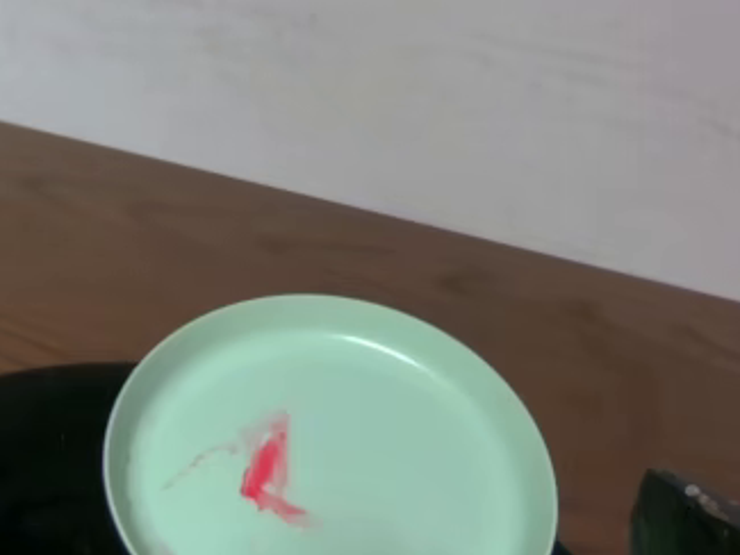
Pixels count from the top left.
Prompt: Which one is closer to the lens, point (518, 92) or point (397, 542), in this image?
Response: point (397, 542)

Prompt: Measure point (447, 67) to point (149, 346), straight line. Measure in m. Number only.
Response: 0.310

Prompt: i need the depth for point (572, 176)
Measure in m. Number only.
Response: 0.594

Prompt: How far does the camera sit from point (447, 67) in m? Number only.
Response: 0.563

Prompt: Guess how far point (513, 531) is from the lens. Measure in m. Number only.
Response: 0.307

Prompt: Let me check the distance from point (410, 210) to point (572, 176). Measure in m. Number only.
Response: 0.123

